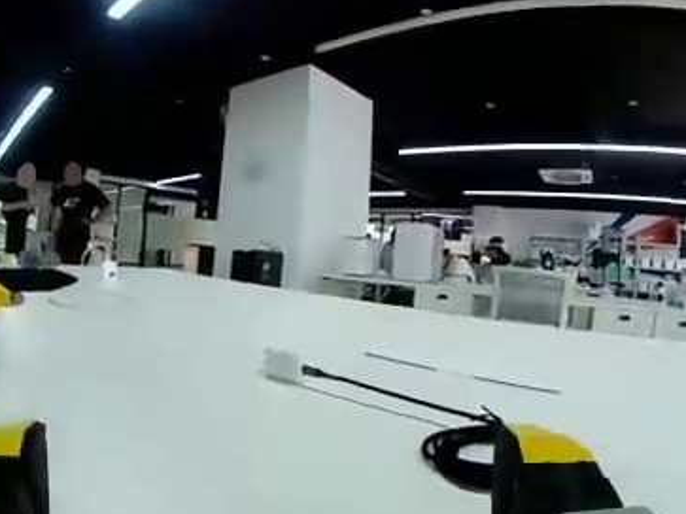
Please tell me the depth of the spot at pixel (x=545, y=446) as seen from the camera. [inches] ~3.5 inches
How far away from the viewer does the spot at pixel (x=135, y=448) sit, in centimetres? ~22.1 centimetres
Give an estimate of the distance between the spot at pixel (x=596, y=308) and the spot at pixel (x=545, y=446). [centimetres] ~235.7 centimetres
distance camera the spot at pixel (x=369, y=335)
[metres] ~0.724 metres
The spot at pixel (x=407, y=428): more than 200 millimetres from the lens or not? Yep
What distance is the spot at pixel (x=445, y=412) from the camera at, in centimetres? ~36.4 centimetres
